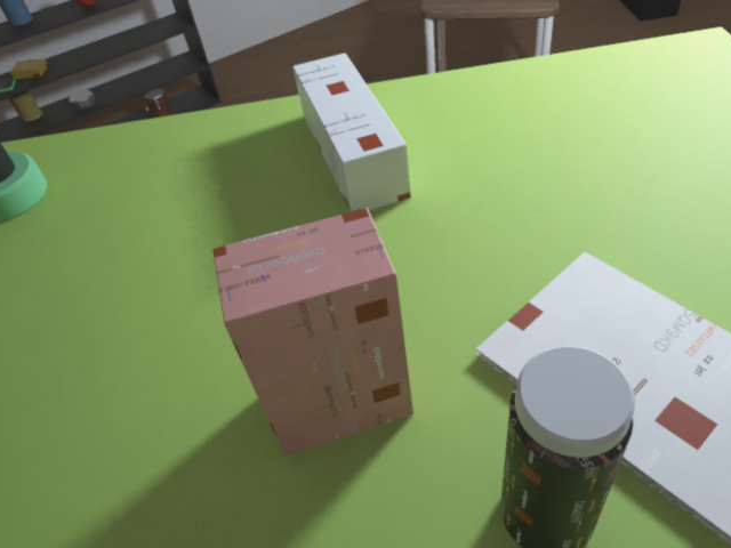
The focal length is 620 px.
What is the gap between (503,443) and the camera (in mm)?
443

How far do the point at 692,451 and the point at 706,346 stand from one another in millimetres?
94

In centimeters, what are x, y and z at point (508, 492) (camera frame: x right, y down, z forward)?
(8.4, 12.8, 36.0)

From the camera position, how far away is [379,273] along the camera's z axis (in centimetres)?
35.6

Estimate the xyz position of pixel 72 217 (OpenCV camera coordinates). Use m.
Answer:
(-0.311, -0.060, 0.683)

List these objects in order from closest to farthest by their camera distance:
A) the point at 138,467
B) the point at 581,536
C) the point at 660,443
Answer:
the point at 581,536
the point at 660,443
the point at 138,467

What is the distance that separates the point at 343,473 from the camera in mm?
444

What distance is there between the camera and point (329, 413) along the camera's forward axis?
43.6cm

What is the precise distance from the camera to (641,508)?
0.398 m

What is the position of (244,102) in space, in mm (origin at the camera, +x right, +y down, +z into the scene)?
(-493, -708, 2594)

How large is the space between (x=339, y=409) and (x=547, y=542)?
0.159 m

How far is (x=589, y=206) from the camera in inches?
23.65

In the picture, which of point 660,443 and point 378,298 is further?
point 660,443

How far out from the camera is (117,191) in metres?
0.707

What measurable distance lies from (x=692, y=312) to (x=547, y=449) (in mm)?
269

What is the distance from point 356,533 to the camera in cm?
41.3

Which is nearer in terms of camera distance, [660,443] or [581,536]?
[581,536]

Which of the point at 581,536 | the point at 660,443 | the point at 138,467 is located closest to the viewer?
the point at 581,536

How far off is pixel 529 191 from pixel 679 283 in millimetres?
174

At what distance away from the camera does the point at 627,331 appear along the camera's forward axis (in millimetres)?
483

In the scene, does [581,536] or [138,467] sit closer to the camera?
[581,536]

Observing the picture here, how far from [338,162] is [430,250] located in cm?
12.5

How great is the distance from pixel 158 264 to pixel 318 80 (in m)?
0.264
